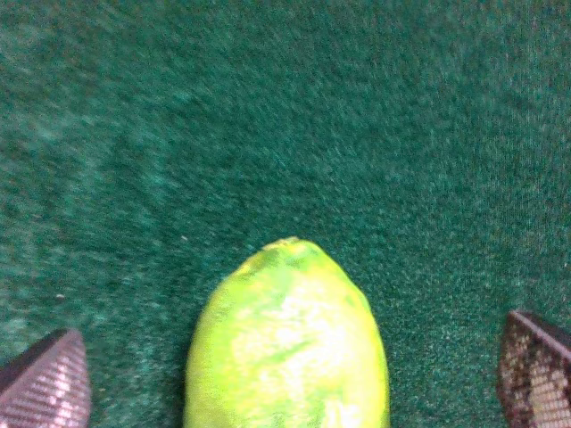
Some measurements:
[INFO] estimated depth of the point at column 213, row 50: 8.1 inches
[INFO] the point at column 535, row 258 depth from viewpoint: 8.4 inches
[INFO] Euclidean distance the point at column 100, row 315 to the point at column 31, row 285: 1.0 inches
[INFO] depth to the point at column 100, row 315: 7.5 inches
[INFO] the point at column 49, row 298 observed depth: 7.4 inches
